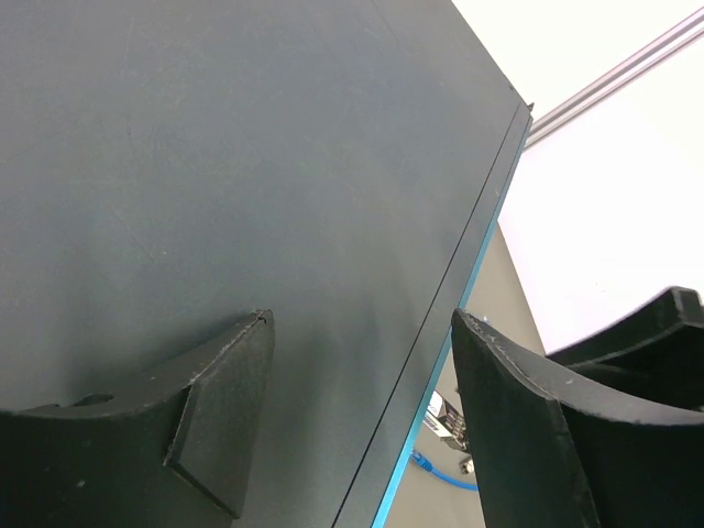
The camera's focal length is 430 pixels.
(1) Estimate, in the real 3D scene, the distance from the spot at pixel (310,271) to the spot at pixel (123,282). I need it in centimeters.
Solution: 7 cm
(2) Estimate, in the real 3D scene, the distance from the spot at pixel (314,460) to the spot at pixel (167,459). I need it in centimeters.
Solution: 9 cm
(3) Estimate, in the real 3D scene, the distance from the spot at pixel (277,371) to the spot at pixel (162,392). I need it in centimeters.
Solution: 7 cm
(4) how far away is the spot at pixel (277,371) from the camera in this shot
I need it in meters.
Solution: 0.15 m
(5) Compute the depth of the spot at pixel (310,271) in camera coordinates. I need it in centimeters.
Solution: 17 cm
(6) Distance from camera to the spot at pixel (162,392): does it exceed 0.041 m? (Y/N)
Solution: Y
